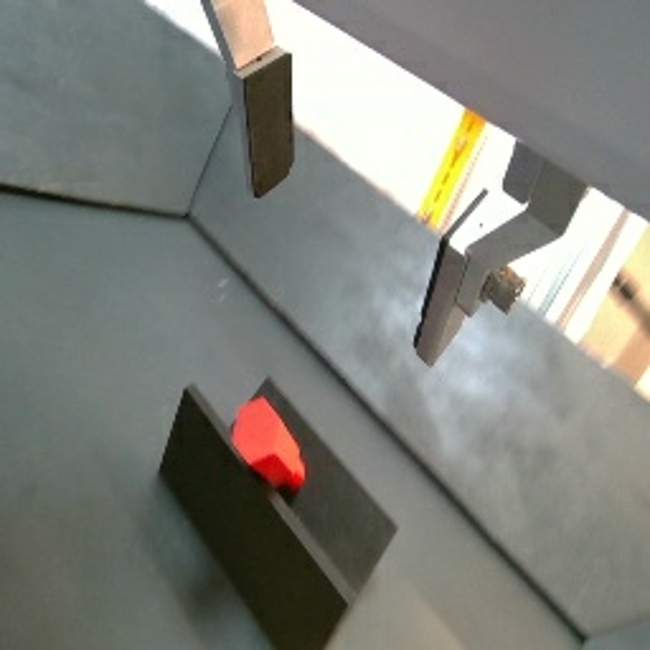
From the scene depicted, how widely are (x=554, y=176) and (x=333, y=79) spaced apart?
588 mm

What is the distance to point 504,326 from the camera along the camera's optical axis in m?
0.443

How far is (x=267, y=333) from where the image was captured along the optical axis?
16.96 inches

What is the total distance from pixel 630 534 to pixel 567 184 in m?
0.396

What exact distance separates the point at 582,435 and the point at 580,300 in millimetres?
149

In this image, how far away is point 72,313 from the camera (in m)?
0.292

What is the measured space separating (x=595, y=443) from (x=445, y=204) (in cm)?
28.1

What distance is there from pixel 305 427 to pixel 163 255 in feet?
0.824

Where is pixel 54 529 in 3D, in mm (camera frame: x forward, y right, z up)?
(183, -122, -71)

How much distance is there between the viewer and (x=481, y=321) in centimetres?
44.9

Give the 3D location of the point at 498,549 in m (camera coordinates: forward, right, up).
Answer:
(0.365, 0.168, -0.154)

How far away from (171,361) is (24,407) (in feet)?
0.349

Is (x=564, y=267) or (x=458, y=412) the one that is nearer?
(x=458, y=412)

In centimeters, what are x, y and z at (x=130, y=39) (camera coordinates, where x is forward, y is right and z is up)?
(46.7, -22.1, 25.7)

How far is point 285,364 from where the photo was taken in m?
0.405

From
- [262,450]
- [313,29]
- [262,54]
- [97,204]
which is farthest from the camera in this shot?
[313,29]

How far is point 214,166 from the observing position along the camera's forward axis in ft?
1.850

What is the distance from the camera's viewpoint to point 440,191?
545 mm

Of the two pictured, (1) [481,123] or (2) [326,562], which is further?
(1) [481,123]

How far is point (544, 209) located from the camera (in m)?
0.087

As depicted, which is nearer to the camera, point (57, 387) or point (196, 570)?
point (196, 570)

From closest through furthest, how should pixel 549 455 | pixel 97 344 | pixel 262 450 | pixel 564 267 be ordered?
pixel 262 450 → pixel 97 344 → pixel 549 455 → pixel 564 267

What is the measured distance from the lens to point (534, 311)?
1.476 feet
